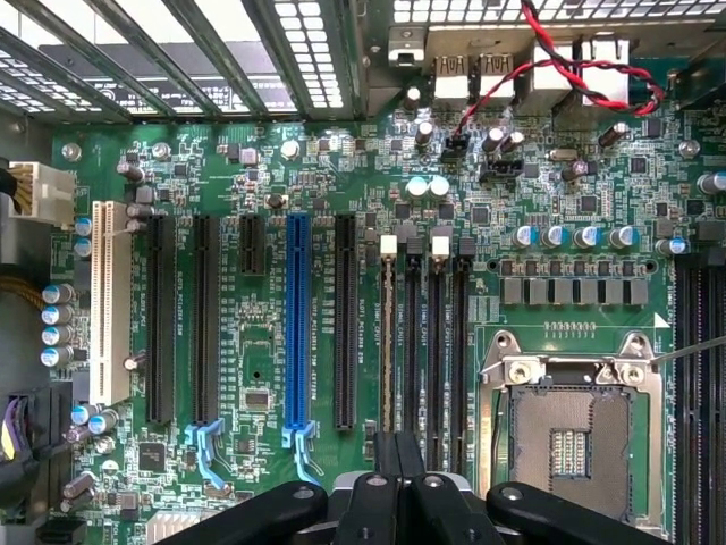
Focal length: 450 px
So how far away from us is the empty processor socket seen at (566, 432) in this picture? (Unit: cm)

18.9

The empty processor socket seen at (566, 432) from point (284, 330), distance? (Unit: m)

0.129

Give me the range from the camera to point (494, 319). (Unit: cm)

19.2

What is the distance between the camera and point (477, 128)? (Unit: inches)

7.6

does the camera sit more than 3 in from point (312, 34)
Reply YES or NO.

YES

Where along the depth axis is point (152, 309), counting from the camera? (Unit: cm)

19.0

